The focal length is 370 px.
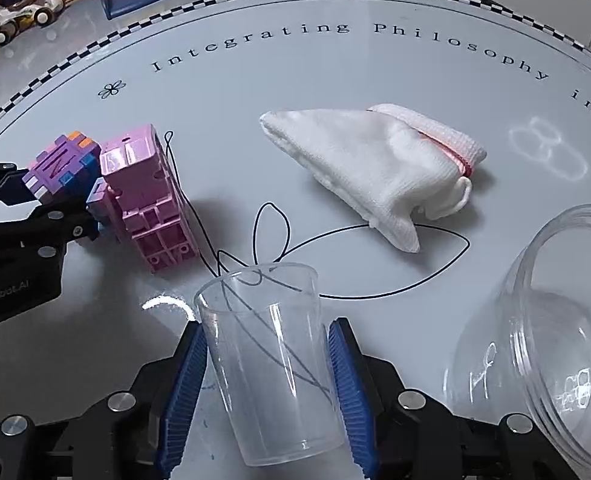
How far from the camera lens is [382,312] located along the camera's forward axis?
0.458ft

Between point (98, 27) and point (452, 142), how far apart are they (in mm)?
1950

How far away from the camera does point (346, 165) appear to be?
0.453 ft

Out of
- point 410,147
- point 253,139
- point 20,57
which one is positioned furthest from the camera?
point 20,57

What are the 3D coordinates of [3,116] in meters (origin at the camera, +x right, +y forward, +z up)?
(-0.277, 0.260, 0.120)

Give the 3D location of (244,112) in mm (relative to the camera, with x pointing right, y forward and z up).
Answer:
(-30, 213, 77)

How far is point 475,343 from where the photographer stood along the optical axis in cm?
12.9

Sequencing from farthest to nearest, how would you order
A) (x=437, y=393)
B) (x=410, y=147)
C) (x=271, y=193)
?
(x=271, y=193) > (x=410, y=147) > (x=437, y=393)

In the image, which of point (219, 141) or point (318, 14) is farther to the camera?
point (318, 14)

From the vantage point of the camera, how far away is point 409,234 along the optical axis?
0.444 feet

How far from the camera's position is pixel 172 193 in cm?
14.2

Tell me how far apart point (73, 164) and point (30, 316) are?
7.9 cm

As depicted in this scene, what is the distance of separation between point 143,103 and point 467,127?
21.2 cm

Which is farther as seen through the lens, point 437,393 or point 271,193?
point 271,193

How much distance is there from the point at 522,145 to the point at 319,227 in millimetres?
135

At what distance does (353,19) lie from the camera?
10.91 inches

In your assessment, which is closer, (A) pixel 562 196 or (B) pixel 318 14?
(A) pixel 562 196

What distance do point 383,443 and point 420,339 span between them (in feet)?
0.232

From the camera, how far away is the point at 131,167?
0.129m

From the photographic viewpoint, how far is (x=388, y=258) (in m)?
0.152

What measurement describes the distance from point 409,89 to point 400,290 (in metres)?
0.140

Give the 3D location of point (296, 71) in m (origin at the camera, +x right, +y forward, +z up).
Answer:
(0.002, 0.234, 0.114)

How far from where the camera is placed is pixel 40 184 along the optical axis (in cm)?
14.1
